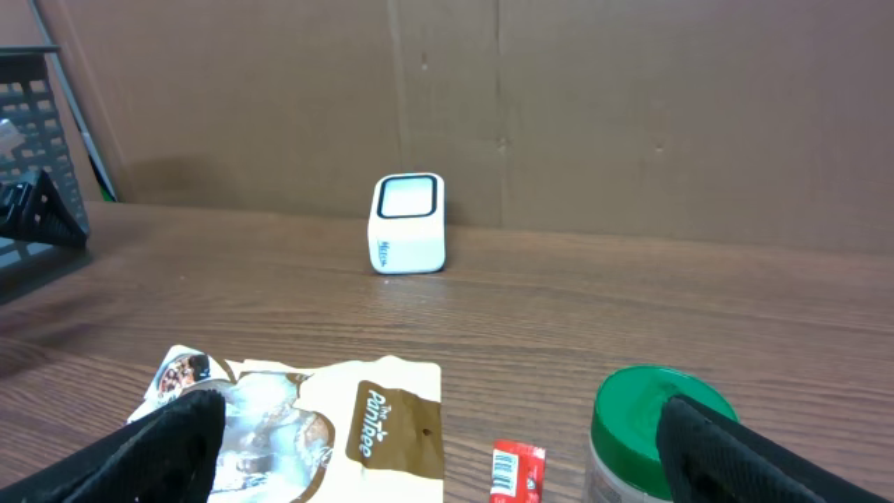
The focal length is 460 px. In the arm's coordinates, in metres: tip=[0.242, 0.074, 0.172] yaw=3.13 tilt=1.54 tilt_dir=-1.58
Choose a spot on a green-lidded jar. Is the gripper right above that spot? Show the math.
Green-lidded jar: at (616, 418)
Spot straight below the gripper: below the picture
Gap right in the picture ≈ 0.073 m
Gap up in the picture ≈ 0.080 m
Picture right, in the arm's axes = (cos(yaw), sin(yaw)) = (cos(3.13), sin(3.13)) = (-1.000, 0.012)
Picture up, in the arm's axes = (-sin(yaw), cos(yaw)) = (-0.012, -1.000)
Move = gap right * picture right + gap up * picture up = 0.073 * (-1.000, 0.012) + 0.080 * (-0.012, -1.000) = (-0.074, -0.079) m
New position = tip + move = (0.242, 0.074) + (-0.074, -0.079) = (0.168, -0.005) m
Distance to move = sqrt((-0.074)^2 + (-0.079)^2) = 0.108 m
Lined up (within 0.02 m)? 0.108 >= 0.02, so no
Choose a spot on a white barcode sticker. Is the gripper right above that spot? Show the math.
White barcode sticker: at (504, 460)
Spot straight below the gripper: below the picture
Gap right in the picture ≈ 0.027 m
Gap up in the picture ≈ 0.130 m
Picture right, in the arm's axes = (cos(yaw), sin(yaw)) = (cos(3.13), sin(3.13)) = (-1.000, 0.012)
Picture up, in the arm's axes = (-sin(yaw), cos(yaw)) = (-0.012, -1.000)
Move = gap right * picture right + gap up * picture up = 0.027 * (-1.000, 0.012) + 0.130 * (-0.012, -1.000) = (-0.029, -0.130) m
New position = tip + move = (0.242, 0.074) + (-0.029, -0.130) = (0.213, -0.056) m
Distance to move = sqrt((-0.029)^2 + (-0.130)^2) = 0.133 m
Lined up (within 0.02 m)? 0.133 >= 0.02, so no
